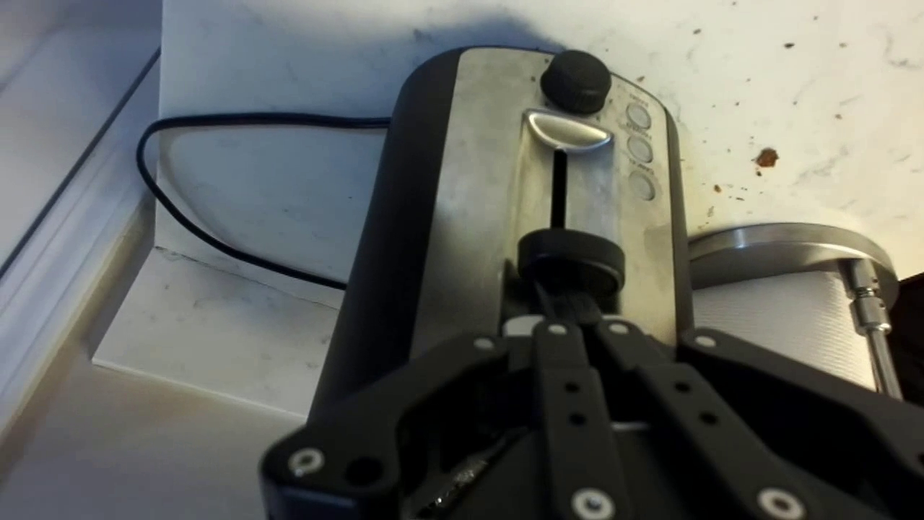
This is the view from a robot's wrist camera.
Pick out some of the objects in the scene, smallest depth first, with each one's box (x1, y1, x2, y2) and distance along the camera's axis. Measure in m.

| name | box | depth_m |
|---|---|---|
| silver and black toaster | [313, 48, 692, 413] | 0.207 |
| paper towel roll | [694, 272, 875, 390] | 0.336 |
| metal paper towel holder | [689, 223, 902, 399] | 0.344 |

